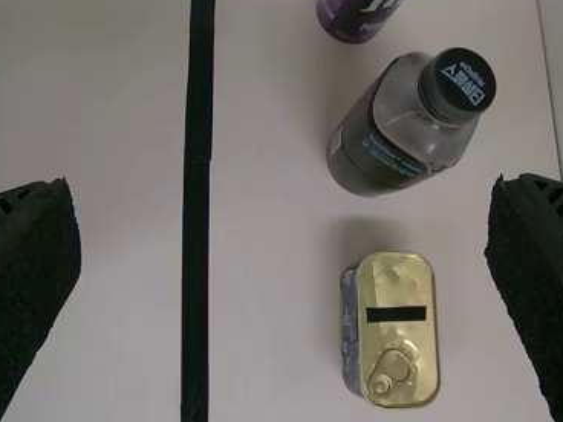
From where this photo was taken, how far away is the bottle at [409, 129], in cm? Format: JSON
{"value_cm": 34.8}
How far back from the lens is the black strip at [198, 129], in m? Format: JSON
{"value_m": 0.444}
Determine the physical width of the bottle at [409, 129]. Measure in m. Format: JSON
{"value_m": 0.069}
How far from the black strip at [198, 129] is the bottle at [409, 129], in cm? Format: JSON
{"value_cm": 17.2}
